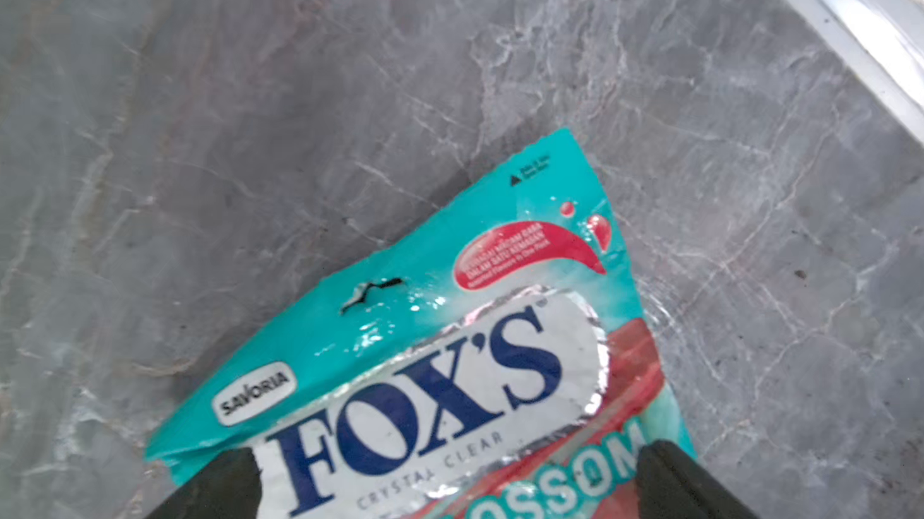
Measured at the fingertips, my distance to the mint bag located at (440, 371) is 2.2 cm.
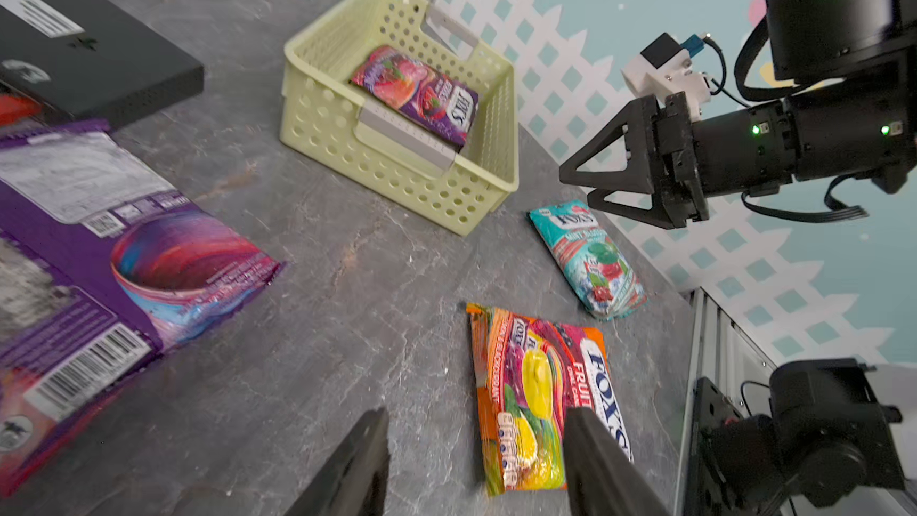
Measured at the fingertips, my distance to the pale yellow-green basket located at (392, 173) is 24.7 cm.
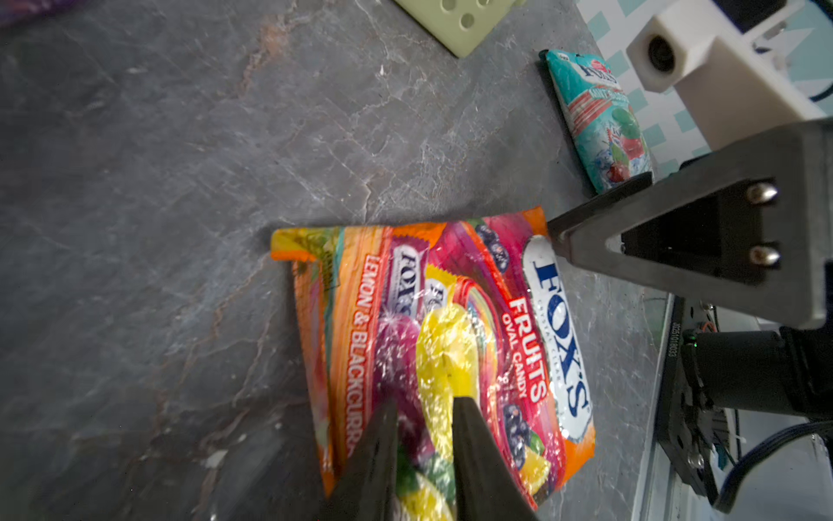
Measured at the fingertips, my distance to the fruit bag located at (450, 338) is 2.8 cm.
